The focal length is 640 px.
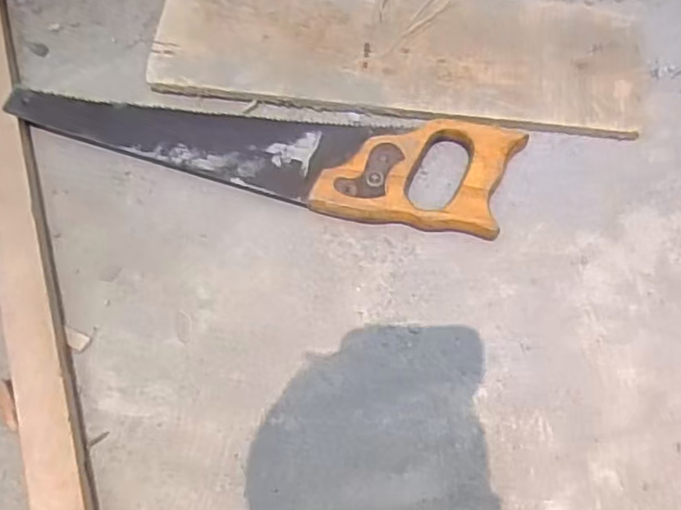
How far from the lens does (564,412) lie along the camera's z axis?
449mm

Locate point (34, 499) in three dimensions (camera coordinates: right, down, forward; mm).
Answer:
(-199, 160, 425)

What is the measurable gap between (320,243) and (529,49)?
0.259 metres

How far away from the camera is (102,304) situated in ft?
1.639

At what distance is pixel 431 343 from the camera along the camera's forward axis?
0.476 metres

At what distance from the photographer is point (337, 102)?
55.9cm

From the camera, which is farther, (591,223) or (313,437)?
(591,223)

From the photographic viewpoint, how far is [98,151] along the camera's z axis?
1.781ft

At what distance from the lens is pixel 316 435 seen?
17.77 inches

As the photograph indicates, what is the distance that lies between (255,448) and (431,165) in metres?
0.269

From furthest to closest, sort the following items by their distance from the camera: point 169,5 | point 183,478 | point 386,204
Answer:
point 169,5 → point 386,204 → point 183,478

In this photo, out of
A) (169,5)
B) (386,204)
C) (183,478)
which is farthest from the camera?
(169,5)

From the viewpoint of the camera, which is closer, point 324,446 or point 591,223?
point 324,446

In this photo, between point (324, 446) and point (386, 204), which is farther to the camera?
point (386, 204)

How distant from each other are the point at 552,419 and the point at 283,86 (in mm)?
353

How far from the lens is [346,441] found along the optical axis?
0.449 metres

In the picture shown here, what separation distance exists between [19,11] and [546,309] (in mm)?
531

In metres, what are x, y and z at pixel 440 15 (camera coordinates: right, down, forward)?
(0.091, -0.215, 0.585)

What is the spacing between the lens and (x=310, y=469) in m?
0.442

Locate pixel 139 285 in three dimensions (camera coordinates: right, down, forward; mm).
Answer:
(-155, 25, 508)

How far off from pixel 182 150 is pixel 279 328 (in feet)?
0.561

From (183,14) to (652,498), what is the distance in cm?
54.9

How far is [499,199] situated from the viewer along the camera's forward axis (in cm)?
52.2
